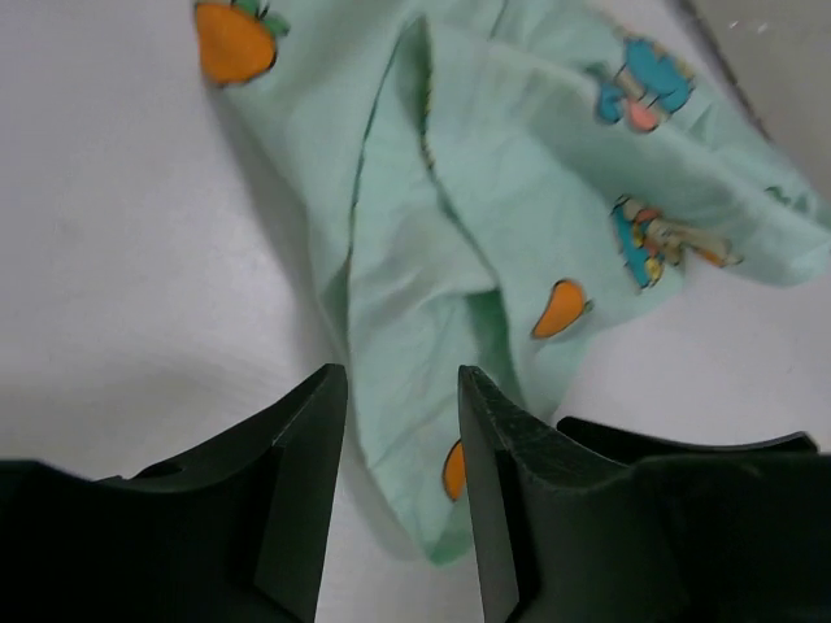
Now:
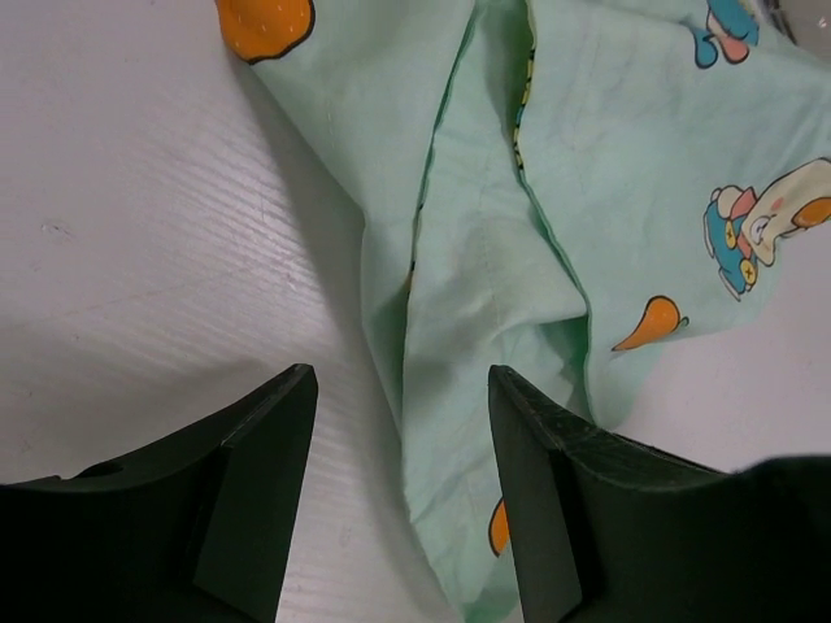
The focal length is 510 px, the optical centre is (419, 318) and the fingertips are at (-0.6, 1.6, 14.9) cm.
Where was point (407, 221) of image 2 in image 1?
[344, 214]
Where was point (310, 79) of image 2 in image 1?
[269, 99]
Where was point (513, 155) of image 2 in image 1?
[424, 154]
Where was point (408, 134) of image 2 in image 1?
[343, 142]
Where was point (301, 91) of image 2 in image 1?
[261, 110]
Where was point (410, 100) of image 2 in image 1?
[347, 114]
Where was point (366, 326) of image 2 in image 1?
[318, 301]
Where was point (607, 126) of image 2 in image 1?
[510, 136]
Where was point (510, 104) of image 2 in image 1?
[420, 115]
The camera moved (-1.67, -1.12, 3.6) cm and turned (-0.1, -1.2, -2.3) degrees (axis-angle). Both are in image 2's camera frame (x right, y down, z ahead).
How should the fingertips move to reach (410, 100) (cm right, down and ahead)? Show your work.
Same point in image 1: (347, 114)
Lens distortion: small
With the camera's turn undone = (347, 114) rotated by (0.1, 1.2, 2.3) degrees = (366, 111)
Shift in x = 366 - 410 = -44 px
Pixels from centre = 366 - 419 = -53 px
Depth = (focal length × move right - pixels from centre × move ahead) / shift = (510 × (-1.67) - (-53) × 3.6) / (-44) = (-851.7 - (-190.8)) / (-44) = -660.9 / (-44) = 15.0 cm
Right of the camera = (x - centre x) × depth / focal length = (410 - 419) × 15.0 / 510 = -0.3 cm
Down from the camera = (y - centre y) × depth / focal length = (100 - 318) × 15.0 / 510 = -6.4 cm
From the fingertips = (right, down, depth) - fingertips = (-0.3, -6.4, 15.0) - (-0.6, 1.6, 14.9) = (0.3, -8.0, 0.1) cm
Between the fingers? no
